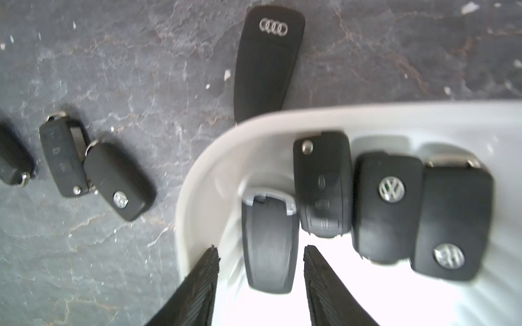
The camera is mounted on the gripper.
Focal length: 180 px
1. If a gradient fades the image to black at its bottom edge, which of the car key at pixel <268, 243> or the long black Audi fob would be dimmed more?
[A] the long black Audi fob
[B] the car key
[B]
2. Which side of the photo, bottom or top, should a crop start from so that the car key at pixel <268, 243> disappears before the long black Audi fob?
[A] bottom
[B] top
[A]
